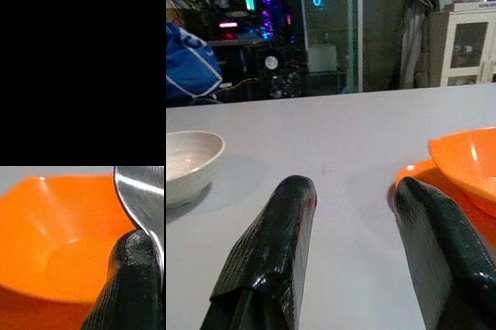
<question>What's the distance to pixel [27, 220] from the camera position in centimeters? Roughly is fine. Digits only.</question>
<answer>31</answer>
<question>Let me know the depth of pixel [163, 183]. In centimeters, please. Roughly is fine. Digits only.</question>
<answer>12</answer>
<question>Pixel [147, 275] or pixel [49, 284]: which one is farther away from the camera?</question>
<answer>pixel [49, 284]</answer>
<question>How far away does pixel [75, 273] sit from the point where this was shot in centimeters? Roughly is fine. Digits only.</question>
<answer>30</answer>
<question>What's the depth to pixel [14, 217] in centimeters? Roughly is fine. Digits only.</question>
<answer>31</answer>
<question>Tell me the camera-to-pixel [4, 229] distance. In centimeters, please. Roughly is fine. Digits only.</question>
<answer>30</answer>
